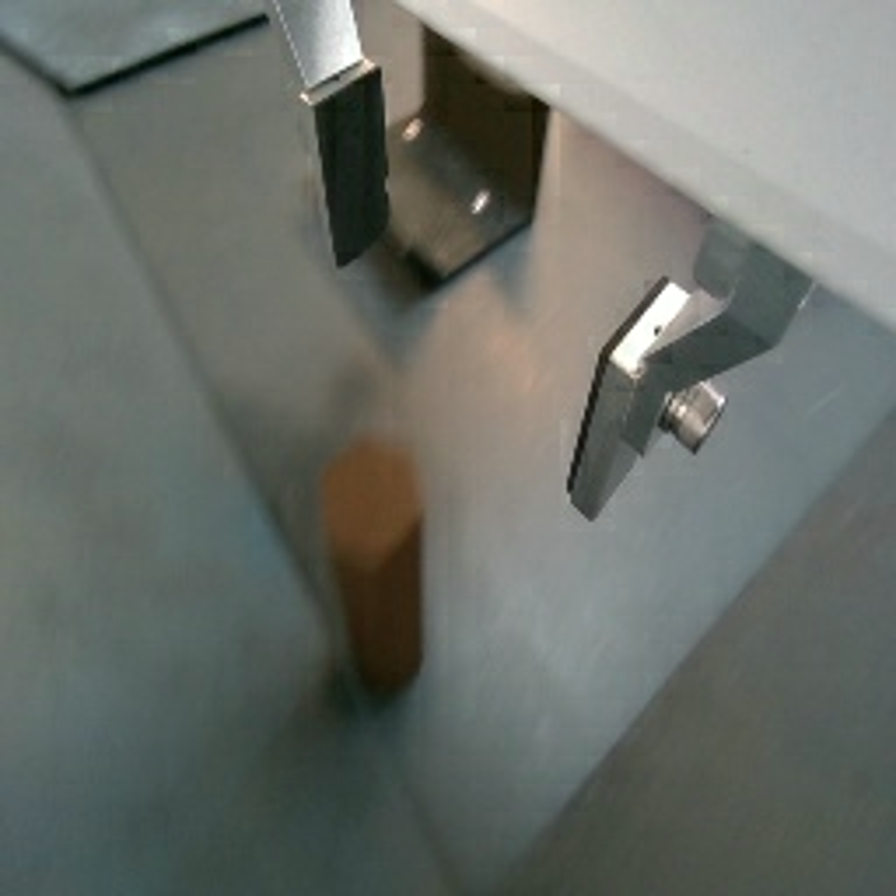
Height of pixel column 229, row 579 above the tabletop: 3.4 cm
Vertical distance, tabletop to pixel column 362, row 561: 10.1 cm
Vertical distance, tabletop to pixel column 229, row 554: 3.1 cm
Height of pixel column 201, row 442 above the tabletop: 2.3 cm
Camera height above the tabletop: 23.8 cm
